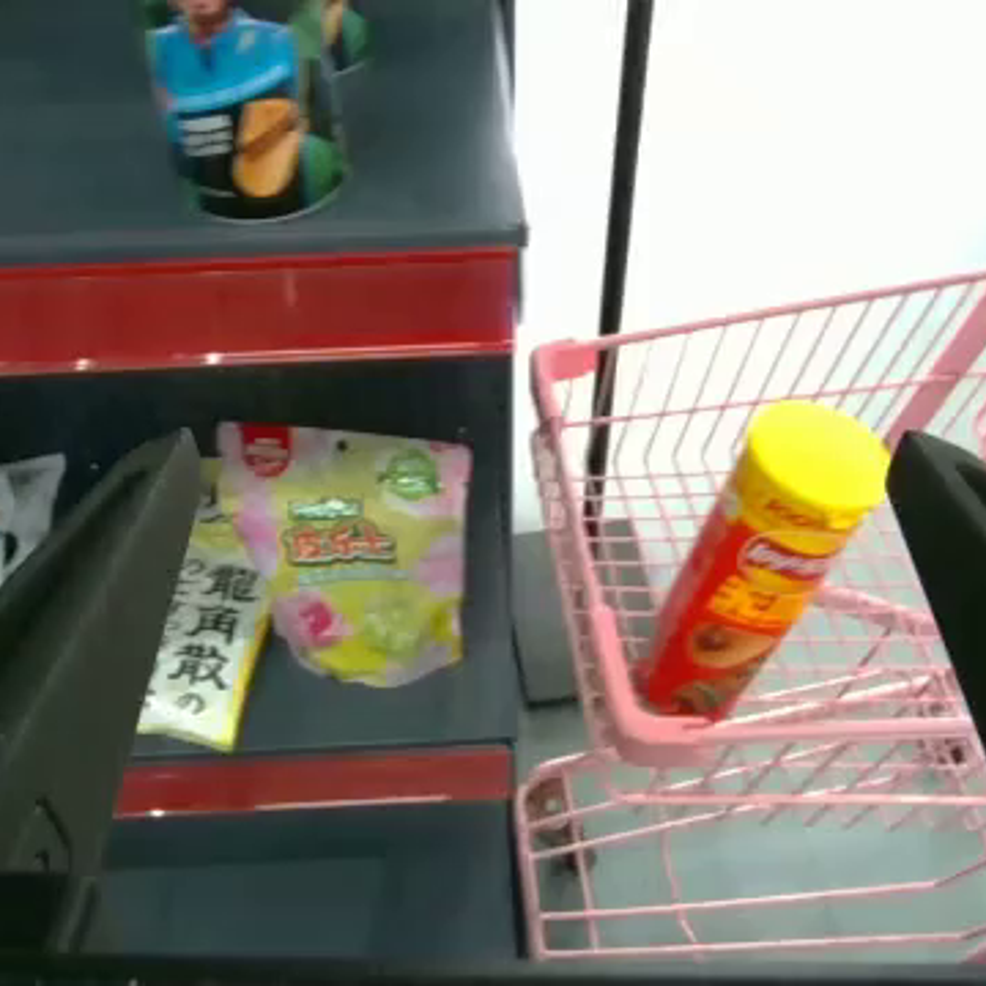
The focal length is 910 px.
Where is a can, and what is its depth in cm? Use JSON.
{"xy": [806, 488], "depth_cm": 41.2}
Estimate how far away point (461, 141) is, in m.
0.39
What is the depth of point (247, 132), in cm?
32.0
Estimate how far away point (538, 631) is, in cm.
126.5
